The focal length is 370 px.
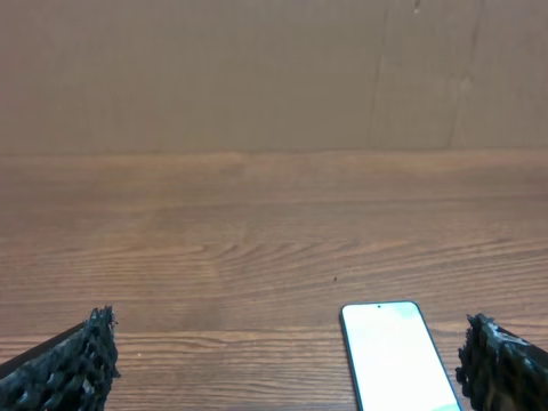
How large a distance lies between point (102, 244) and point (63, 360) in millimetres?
411

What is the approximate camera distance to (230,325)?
1.146 ft

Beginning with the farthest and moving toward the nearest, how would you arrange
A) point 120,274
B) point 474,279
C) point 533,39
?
point 533,39 > point 120,274 > point 474,279

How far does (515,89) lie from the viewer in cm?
59.4

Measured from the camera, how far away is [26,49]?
0.57 meters

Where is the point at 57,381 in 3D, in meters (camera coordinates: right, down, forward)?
(-0.043, 0.036, 0.076)

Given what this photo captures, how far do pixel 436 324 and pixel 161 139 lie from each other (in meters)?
0.52

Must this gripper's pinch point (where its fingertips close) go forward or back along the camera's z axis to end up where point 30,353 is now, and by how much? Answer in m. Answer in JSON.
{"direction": "back", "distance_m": 0.021}

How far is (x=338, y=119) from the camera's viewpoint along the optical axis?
0.63 metres

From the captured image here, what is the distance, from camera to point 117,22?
55.1 centimetres

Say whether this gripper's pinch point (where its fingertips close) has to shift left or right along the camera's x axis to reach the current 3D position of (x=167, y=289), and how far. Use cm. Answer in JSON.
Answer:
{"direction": "left", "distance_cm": 11.4}

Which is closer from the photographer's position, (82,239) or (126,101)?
(82,239)

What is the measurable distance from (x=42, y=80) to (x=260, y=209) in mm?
410

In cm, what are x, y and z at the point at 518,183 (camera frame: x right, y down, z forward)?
(37.3, -3.4, 54.3)

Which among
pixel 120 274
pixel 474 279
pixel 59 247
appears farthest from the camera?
pixel 59 247

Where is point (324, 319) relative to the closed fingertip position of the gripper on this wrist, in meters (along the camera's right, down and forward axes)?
(0.045, 0.074, 0.256)

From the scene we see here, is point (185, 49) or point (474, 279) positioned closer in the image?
point (474, 279)

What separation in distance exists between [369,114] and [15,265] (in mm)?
539

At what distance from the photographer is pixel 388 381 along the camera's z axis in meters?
0.29

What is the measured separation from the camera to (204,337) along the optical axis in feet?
1.11

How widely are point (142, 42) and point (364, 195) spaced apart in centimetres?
40.2

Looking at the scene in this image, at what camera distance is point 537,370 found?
0.219ft

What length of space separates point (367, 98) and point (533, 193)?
0.948 feet

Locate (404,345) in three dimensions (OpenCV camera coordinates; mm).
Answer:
(113, 121, 315)

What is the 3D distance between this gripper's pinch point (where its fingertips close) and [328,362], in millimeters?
244

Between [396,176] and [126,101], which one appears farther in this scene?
[126,101]

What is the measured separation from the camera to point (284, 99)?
23.98 inches
